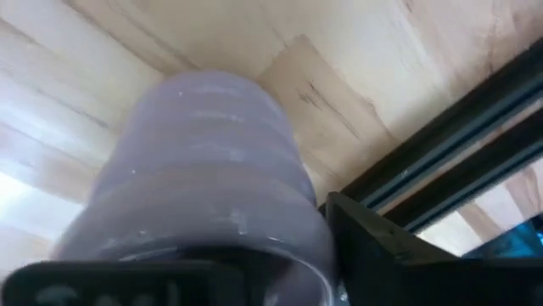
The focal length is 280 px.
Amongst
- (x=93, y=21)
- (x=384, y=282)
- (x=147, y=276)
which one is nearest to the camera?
(x=147, y=276)

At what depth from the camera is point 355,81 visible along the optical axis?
0.164 m

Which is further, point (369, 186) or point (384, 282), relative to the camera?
point (369, 186)

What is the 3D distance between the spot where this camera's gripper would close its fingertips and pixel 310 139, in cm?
8.2

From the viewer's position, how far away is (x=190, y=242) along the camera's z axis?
67 mm

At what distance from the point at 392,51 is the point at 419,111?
0.051 meters

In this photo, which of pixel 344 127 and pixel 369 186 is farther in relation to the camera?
pixel 369 186

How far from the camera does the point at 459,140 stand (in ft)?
0.586

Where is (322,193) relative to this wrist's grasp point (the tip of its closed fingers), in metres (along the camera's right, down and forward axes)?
(0.029, 0.012, 0.108)

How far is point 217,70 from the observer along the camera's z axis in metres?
0.148

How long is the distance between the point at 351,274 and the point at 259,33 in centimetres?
11.7

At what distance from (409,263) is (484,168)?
0.198m

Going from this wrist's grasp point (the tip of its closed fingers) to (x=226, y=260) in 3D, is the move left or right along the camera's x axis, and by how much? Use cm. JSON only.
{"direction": "left", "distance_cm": 2.0}

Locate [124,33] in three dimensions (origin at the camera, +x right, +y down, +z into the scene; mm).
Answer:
(-71, -58, 131)

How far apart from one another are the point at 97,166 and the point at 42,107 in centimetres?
4.3

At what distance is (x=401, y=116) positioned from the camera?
18.3cm

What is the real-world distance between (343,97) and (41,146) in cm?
18.0

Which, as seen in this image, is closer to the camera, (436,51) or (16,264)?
(436,51)

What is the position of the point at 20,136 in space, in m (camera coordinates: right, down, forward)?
(-0.141, -0.010, 0.153)

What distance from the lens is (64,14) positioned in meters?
0.123

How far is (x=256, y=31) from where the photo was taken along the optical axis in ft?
0.457

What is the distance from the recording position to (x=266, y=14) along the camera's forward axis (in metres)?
0.136

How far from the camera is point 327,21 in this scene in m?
0.142

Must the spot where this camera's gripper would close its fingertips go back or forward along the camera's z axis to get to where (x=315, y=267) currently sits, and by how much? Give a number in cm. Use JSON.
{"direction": "back", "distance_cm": 2.9}

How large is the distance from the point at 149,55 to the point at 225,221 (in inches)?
4.26

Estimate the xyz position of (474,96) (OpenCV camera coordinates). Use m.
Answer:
(0.131, -0.037, 0.176)

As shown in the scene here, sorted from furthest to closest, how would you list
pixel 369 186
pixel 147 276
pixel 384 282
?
pixel 369 186
pixel 384 282
pixel 147 276
